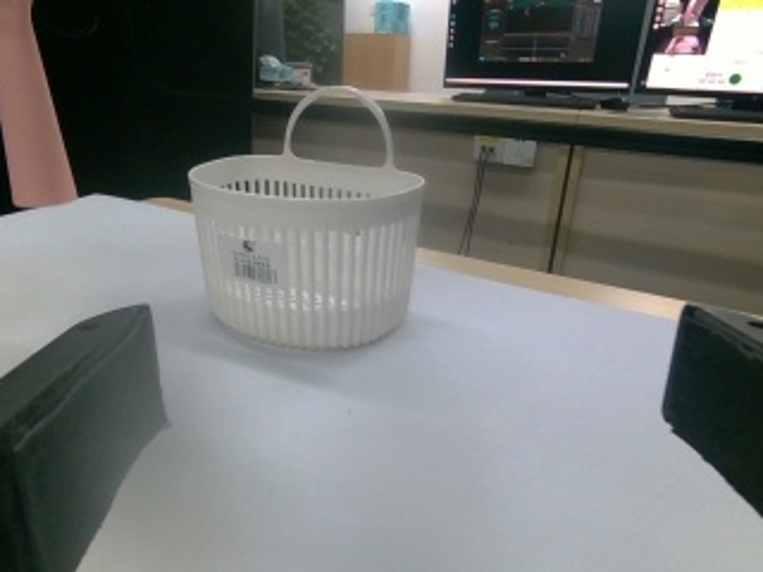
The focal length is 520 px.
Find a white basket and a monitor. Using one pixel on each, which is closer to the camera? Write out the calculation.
White basket: pixel (306, 222), depth ≈ 29.2 cm
Monitor: pixel (528, 46), depth ≈ 165.3 cm
Comparison: 29.2 < 165.3
Closer: white basket
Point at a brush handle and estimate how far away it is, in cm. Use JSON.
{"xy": [39, 172], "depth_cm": 26.2}
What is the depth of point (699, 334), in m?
0.08
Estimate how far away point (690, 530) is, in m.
0.21
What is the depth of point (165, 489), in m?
0.22
